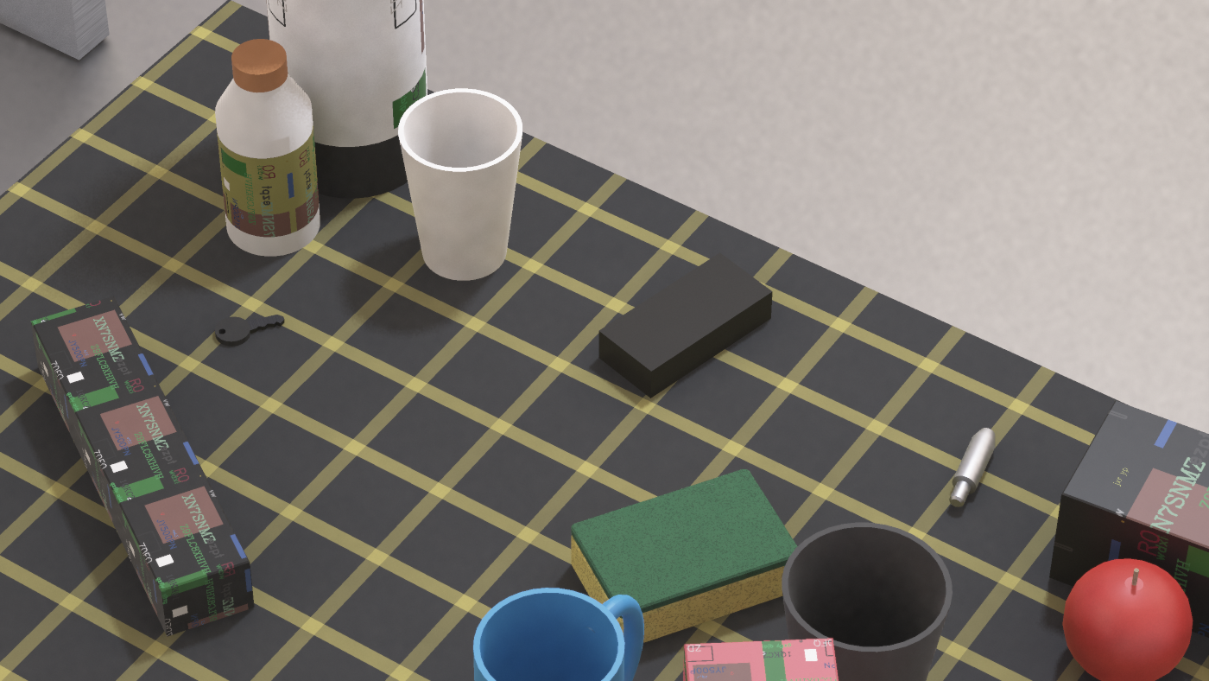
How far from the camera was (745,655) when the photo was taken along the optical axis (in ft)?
4.973

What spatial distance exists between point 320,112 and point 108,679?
37.5 cm

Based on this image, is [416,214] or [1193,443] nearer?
[1193,443]

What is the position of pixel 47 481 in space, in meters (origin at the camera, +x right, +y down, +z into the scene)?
(-0.296, 0.075, 1.839)

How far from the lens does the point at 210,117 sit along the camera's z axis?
2.045m

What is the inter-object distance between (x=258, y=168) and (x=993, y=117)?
3.882 ft

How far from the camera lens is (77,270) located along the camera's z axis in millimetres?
1953

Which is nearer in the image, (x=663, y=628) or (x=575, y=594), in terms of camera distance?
(x=575, y=594)

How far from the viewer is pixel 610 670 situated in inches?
64.91

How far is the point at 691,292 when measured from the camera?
1.913 m

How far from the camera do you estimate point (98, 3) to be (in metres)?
3.001

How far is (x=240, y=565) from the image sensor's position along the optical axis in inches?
68.93

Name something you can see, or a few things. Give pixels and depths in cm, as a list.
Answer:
- key [243, 328]: 191.6 cm
- block [685, 325]: 189.5 cm

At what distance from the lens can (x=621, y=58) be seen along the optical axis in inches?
118.98

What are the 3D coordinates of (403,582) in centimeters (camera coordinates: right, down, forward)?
(-10.4, 12.5, 179.0)

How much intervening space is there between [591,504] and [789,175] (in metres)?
1.122

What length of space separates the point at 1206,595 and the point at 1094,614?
71 mm

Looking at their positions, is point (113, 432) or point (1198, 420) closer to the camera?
point (113, 432)
